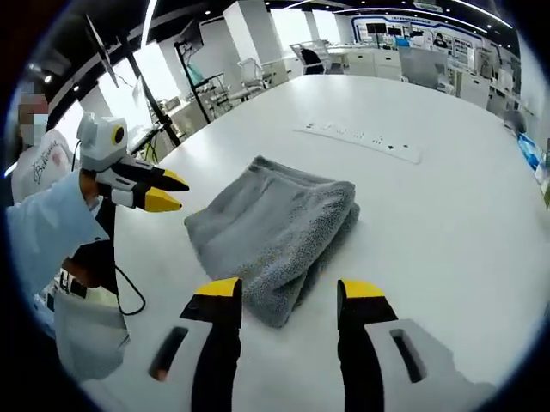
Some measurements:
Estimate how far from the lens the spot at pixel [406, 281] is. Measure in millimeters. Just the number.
147
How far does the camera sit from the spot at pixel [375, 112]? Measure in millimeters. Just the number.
390
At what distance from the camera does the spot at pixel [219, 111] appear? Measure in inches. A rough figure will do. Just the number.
106
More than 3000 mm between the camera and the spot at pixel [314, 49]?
no
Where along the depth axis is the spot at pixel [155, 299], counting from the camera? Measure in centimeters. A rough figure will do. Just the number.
21
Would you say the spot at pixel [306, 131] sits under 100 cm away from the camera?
yes
